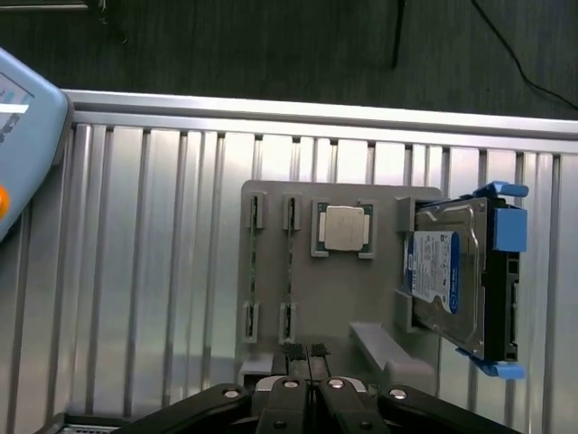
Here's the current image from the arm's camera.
Looking through the camera, the surface at (441,32) is about 126.6 cm away.
distance from the processor chip located at (346,227) to the holder located at (334,290) is roughly 6.6 cm
The 3D distance between the surface at (463,175) and the silver hard drive located at (447,276) comes to 15.8 cm.
